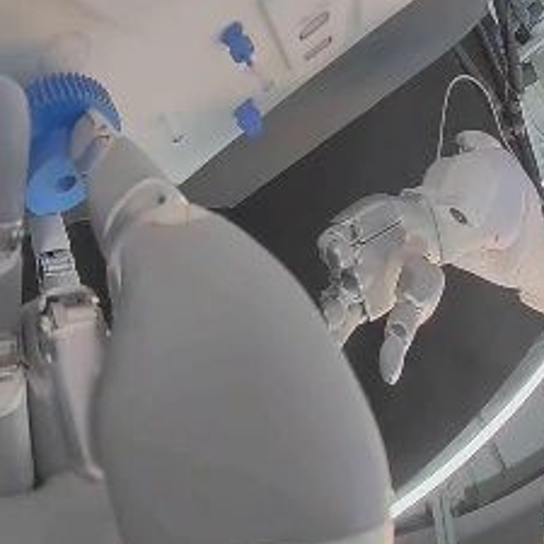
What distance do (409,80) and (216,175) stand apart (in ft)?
1.732

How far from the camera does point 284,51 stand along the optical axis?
224 mm

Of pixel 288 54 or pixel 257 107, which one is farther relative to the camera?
pixel 257 107

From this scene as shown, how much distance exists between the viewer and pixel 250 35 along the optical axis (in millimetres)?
188

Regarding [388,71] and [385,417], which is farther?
[385,417]

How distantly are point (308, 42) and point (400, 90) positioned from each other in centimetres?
57.8

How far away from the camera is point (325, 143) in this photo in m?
0.757

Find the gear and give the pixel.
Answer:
(66, 136)

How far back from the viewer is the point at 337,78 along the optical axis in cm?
37.4

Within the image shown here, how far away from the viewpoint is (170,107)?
206 millimetres

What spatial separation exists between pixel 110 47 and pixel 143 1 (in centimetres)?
2.8

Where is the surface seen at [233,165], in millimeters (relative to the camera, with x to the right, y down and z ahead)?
(-51, -120, 454)

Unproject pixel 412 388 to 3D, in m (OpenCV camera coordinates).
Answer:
(0.496, 0.304, 1.096)

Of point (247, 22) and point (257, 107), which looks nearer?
point (247, 22)

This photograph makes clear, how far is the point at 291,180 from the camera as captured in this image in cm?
79.4

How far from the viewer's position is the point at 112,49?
0.404ft

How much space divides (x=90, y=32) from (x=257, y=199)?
0.716 meters

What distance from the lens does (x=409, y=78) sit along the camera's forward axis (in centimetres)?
64.6
